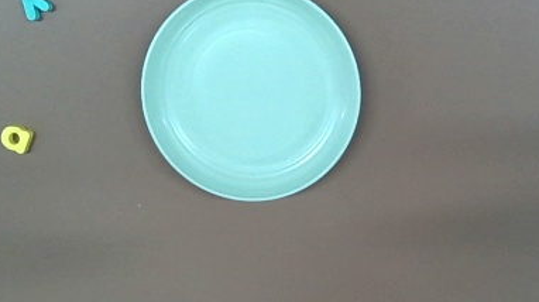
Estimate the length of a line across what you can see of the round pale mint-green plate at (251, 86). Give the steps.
Physical span ≈ 19.7 cm
Edge pixels: (141, 91), (360, 91)
Span in pixels = 360 - 141 = 219 px
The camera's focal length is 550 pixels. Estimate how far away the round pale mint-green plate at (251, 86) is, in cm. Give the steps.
Depth = focal length × physical span / span in pixels = 550 × 19.7 / 219 = 49.5 cm
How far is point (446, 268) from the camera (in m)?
0.57
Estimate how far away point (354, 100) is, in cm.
49.8
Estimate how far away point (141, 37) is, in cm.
50.4
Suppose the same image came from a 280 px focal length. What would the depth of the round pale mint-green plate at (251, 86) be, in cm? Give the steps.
Depth = focal length × physical span / span in pixels = 280 × 19.7 / 219 = 25.2 cm
